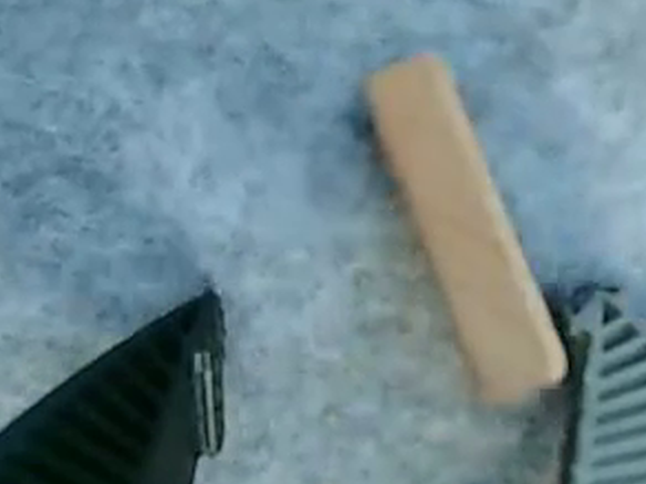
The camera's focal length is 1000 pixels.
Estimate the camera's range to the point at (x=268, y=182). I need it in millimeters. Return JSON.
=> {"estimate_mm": 110}
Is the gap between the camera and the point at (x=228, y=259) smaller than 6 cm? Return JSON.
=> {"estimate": false}
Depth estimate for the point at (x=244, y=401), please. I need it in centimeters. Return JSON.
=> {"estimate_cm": 12.5}
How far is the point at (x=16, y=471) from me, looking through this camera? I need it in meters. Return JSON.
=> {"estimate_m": 0.095}
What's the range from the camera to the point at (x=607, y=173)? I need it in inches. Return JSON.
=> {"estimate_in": 4.4}
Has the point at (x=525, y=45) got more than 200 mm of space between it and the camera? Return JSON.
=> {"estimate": false}
